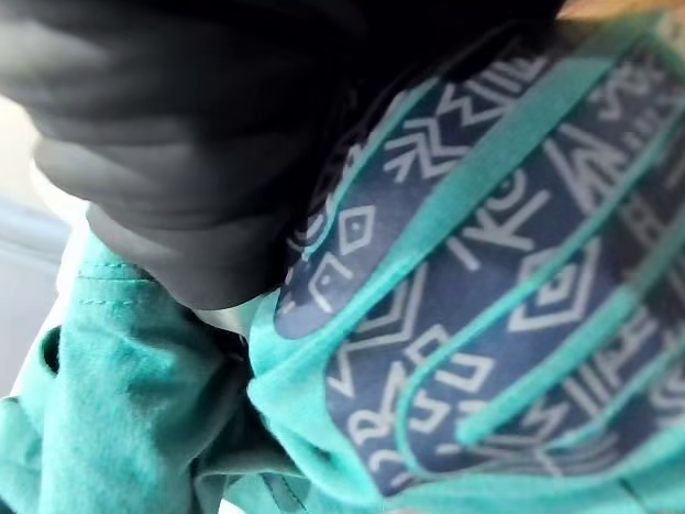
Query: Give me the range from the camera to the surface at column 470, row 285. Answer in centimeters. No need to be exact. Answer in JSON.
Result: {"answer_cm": 5}
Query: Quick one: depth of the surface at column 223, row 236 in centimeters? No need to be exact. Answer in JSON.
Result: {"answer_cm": 6}
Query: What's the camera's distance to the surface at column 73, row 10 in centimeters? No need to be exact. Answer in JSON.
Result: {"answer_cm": 4}
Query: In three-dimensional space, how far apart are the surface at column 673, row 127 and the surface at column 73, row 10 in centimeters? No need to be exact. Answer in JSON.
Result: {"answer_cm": 8}
